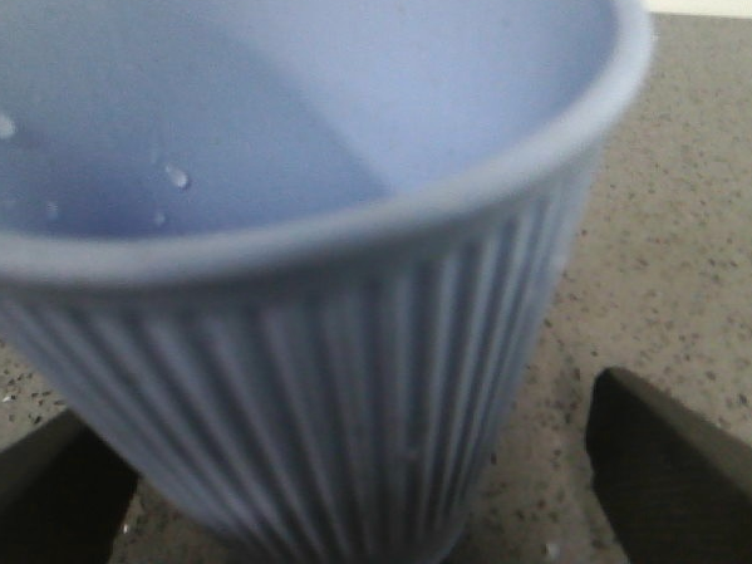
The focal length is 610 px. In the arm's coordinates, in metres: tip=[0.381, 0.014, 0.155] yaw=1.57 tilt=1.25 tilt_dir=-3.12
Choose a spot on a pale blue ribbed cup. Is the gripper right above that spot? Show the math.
Pale blue ribbed cup: at (278, 192)
Going straight down, the gripper lands at: (390, 504)
Gap right in the image ≈ -0.016 m
Gap up in the image ≈ 0.030 m
Image right, in the arm's axes = (cos(yaw), sin(yaw)) = (cos(1.57), sin(1.57)) = (0.001, 1.000)
Image up, in the arm's axes = (-sin(yaw), cos(yaw)) = (-1.000, 0.001)
Move = gap right * image right + gap up * image up = -0.016 * (0.001, 1.000) + 0.030 * (-1.000, 0.001) = (-0.030, -0.016) m
Target = tip + move = (0.381, 0.014) + (-0.030, -0.016) = (0.351, -0.002) m
Length of the move = sqrt((-0.030)^2 + (-0.016)^2) = 0.034 m
Lined up (within 0.02 m)? 0.034 >= 0.02, so no
